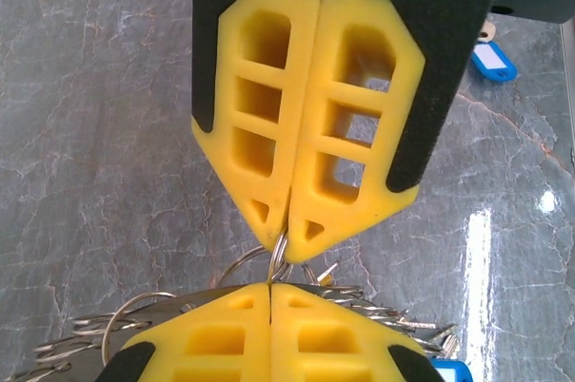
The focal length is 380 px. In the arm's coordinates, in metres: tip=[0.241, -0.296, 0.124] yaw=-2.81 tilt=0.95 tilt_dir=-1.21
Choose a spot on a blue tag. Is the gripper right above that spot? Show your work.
Blue tag: pixel (491, 61)
Spot straight below the gripper: (284, 335)
Error right in the picture ≈ 0.145 m
Error up in the picture ≈ 0.166 m
Picture right, in the arm's axes = (cos(yaw), sin(yaw)) = (cos(-2.81), sin(-2.81)) = (-0.946, -0.326)
Picture up, in the arm's axes = (-sin(yaw), cos(yaw)) = (0.326, -0.946)
Move = error right * picture right + error up * picture up = 0.145 * (-0.946, -0.326) + 0.166 * (0.326, -0.946) = (-0.083, -0.204) m
Target = tip + move = (0.241, -0.296) + (-0.083, -0.204) = (0.158, -0.500) m
Length of the move = sqrt((-0.083)^2 + (-0.204)^2) = 0.220 m
Lined up (within 0.02 m)? 0.220 >= 0.02, so no
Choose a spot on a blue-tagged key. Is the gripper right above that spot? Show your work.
Blue-tagged key: pixel (455, 372)
Spot straight below the gripper: (284, 335)
Error right in the picture ≈ 0.079 m
Error up in the picture ≈ -0.018 m
Picture right, in the arm's axes = (cos(yaw), sin(yaw)) = (cos(-2.81), sin(-2.81)) = (-0.946, -0.326)
Picture up, in the arm's axes = (-sin(yaw), cos(yaw)) = (0.326, -0.946)
Move = error right * picture right + error up * picture up = 0.079 * (-0.946, -0.326) + (-0.018) * (0.326, -0.946) = (-0.081, -0.009) m
Target = tip + move = (0.241, -0.296) + (-0.081, -0.009) = (0.160, -0.305) m
Length of the move = sqrt((-0.081)^2 + (-0.009)^2) = 0.081 m
Lined up (within 0.02 m)? 0.081 >= 0.02, so no
